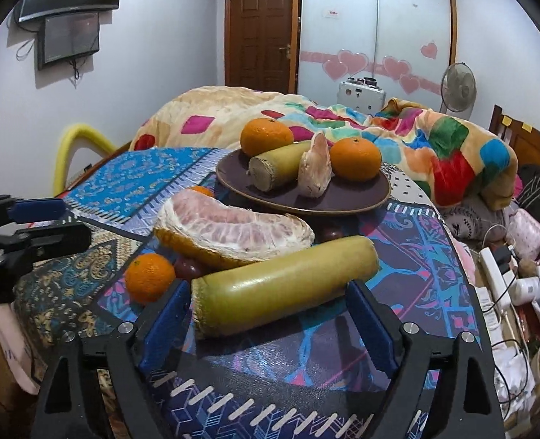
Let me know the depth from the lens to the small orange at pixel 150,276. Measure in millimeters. About 108mm
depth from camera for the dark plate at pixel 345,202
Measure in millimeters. About 208mm
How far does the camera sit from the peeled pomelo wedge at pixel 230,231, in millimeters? About 138mm
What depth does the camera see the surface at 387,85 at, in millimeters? About 1530mm
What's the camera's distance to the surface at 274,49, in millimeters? About 2018mm
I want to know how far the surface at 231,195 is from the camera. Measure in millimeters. About 227mm
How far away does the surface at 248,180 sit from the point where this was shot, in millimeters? About 242mm
